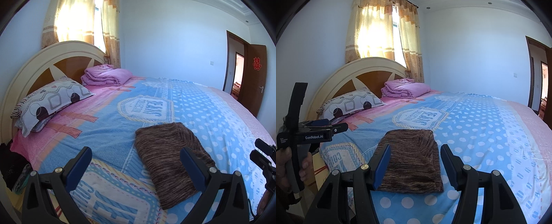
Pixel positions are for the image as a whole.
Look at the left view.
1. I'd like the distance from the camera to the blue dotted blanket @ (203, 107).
That's 61.9 cm.
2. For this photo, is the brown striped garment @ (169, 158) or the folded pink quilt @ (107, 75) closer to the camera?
I'd say the brown striped garment.
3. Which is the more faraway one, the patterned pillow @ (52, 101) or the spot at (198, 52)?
The spot at (198, 52) lies farther out.
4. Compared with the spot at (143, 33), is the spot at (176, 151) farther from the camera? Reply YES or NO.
NO
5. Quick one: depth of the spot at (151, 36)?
Approximately 182.7 cm.
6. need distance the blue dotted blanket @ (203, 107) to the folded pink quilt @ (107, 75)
92.0 cm
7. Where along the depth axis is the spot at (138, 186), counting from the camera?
I'd estimate 21.9 cm.
